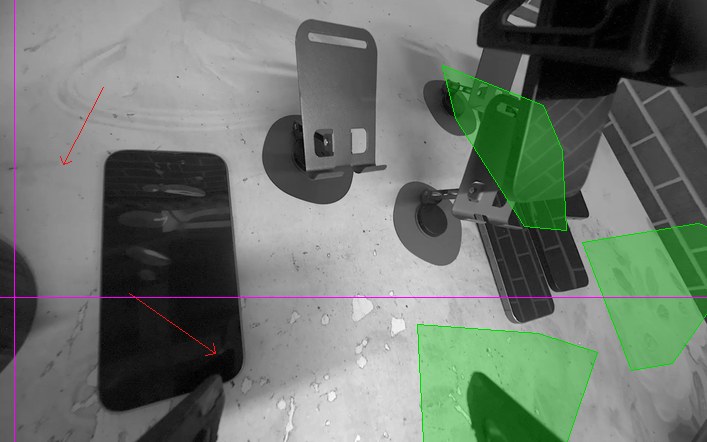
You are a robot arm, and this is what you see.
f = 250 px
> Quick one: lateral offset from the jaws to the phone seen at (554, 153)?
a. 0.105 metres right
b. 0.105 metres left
a
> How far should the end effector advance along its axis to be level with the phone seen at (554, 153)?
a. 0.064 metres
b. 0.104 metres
a
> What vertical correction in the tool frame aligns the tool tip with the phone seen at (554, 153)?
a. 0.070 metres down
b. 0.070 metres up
b
